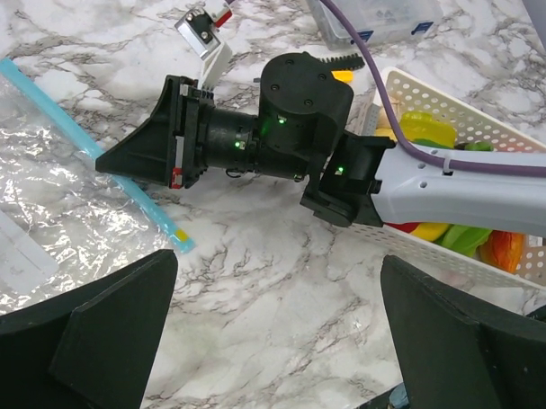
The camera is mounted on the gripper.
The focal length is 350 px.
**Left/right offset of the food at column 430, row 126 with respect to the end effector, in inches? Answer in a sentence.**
The off-center distance of the food at column 430, row 126 from the gripper centerline is 7.8 in to the right.

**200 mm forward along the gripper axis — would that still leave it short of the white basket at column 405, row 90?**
yes

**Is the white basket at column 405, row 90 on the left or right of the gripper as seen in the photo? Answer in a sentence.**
Aligning the TCP with the white basket at column 405, row 90 requires a shift to the right.

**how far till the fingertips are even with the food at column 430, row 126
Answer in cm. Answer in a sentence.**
The along-axis distance from the fingertips to the food at column 430, row 126 works out to 32.3 cm.

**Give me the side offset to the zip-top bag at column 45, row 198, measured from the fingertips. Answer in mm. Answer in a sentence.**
The lateral move that lines the hand up with the zip-top bag at column 45, row 198 is 247 mm to the left.

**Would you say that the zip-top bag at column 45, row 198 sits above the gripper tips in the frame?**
Yes.

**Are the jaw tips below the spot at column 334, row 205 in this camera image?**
Yes.

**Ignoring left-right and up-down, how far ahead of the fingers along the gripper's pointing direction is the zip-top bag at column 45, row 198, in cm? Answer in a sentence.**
The gripper's remaining advance to be level with the zip-top bag at column 45, row 198 is 16.8 cm.

